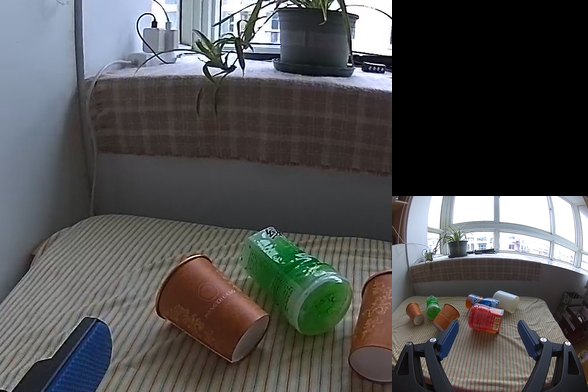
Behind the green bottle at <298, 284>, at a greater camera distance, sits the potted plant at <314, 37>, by 25 centimetres.
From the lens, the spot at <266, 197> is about 59 centimetres away.
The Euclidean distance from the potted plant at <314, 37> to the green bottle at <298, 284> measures 43 centimetres.
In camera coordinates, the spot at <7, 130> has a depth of 46 centimetres.
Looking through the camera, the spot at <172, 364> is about 30 centimetres away.
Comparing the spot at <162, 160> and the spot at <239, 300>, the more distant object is the spot at <162, 160>.
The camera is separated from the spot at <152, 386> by 28 centimetres.
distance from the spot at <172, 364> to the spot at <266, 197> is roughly 35 centimetres
